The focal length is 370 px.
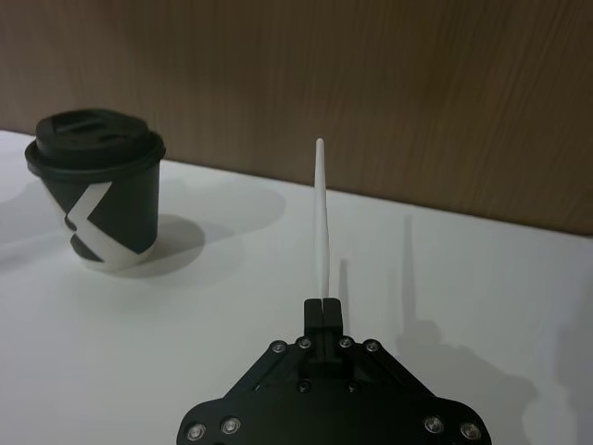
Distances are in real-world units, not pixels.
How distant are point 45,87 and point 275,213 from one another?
0.337m

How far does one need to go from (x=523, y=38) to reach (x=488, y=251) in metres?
0.205

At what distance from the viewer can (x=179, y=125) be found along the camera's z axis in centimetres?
44.5

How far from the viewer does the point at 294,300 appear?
28.8cm

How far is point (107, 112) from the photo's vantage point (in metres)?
0.282

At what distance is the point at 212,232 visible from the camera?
35.3 cm

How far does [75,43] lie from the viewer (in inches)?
16.25

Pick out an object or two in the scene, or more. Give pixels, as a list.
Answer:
- white straw (321, 218)

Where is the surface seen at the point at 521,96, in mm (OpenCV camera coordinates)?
(221, -125, 357)

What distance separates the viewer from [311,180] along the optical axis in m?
0.453

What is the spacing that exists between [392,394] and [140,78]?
0.438 m

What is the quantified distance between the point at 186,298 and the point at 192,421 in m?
0.185

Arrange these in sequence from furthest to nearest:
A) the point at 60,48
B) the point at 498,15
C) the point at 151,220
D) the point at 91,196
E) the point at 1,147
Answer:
the point at 1,147 > the point at 60,48 > the point at 498,15 > the point at 151,220 > the point at 91,196

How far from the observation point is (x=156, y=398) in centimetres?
21.1

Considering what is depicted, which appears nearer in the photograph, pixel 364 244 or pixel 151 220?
pixel 151 220

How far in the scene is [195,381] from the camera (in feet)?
0.729

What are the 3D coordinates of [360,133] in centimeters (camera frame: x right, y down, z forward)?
(7.1, -10.1, 40.9)

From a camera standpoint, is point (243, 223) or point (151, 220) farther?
point (243, 223)
